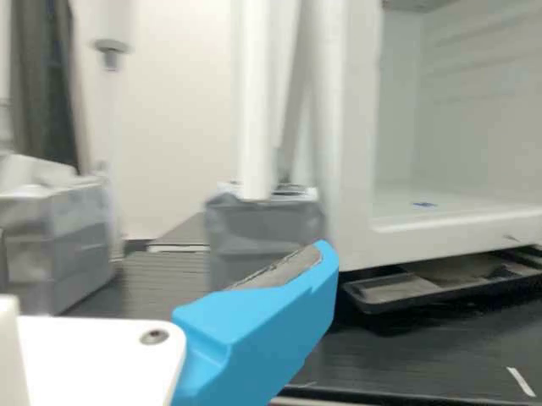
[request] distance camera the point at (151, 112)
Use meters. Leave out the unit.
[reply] 1.145
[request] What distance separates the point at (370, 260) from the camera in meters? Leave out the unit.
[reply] 0.323
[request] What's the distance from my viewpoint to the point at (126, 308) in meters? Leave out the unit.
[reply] 0.354
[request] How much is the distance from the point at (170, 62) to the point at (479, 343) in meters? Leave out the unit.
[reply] 1.086
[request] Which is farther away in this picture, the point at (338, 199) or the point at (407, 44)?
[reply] point at (407, 44)
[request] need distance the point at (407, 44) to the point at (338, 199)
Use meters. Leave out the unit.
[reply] 0.410
